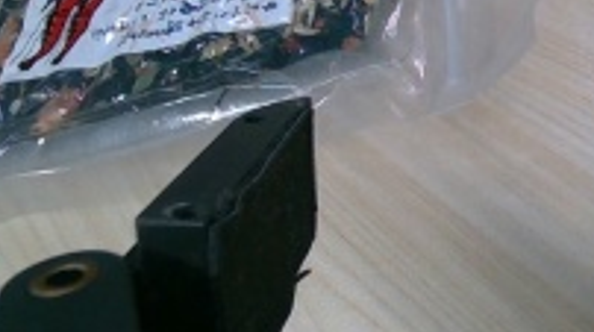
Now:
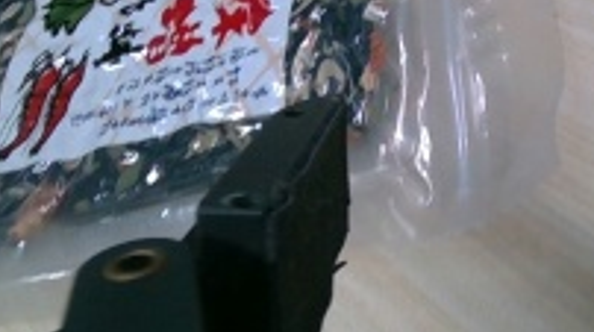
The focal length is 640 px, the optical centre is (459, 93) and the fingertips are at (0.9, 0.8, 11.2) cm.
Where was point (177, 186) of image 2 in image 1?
[191, 84]
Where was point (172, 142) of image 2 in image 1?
[186, 49]
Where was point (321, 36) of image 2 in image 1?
out of view
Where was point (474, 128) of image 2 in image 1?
[462, 31]
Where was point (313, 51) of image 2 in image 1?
out of view
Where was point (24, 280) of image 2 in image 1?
[43, 173]
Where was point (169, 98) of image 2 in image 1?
[184, 12]
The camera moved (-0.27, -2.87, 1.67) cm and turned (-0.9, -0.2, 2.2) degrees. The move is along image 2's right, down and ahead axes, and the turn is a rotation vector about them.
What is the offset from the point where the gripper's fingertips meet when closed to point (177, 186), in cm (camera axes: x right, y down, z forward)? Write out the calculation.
In image 1: (191, 84)
Lens distortion: small
With the camera's turn undone = (191, 84) rotated by (0.9, 0.2, -2.2) degrees = (193, 84)
Shift in y = 84 - 186 = -102 px
Pixels from centre = 84 - 93 = -9 px
Depth = (focal length * move down - pixels from centre * move ahead) / shift = (640 * (-2.87) - (-9) * 1.67) / (-102) = (-1836.8 - (-15.03)) / (-102) = -1821.77 / (-102) = 17.9 cm
Right of the camera = (x - centre x) * depth / focal length = (177 - 459) * 17.9 / 640 = -7.9 cm
Down from the camera = (y - centre y) * depth / focal length = (186 - 93) * 17.9 / 640 = 2.6 cm
From the fingertips = (right, down, depth) - fingertips = (-7.9, 2.6, 17.9) - (0.9, 0.8, 11.2) = (-8.8, 1.8, 6.7) cm
Between the fingers? no
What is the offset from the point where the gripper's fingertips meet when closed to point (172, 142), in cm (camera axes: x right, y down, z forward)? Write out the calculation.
In image 1: (186, 49)
Lens distortion: small
With the camera's turn undone = (186, 49) rotated by (0.9, 0.2, -2.2) degrees = (187, 49)
Shift in y = 49 - 142 = -93 px
Pixels from centre = 49 - 93 = -44 px
Depth = (focal length * move down - pixels from centre * move ahead) / shift = (640 * (-2.87) - (-44) * 1.67) / (-93) = (-1836.8 - (-73.48)) / (-93) = -1763.32 / (-93) = 19.0 cm
Right of the camera = (x - centre x) * depth / focal length = (172 - 459) * 19.0 / 640 = -8.5 cm
Down from the camera = (y - centre y) * depth / focal length = (142 - 93) * 19.0 / 640 = 1.5 cm
From the fingertips = (right, down, depth) - fingertips = (-8.5, 1.5, 19.0) - (0.9, 0.8, 11.2) = (-9.4, 0.7, 7.8) cm
Between the fingers? no
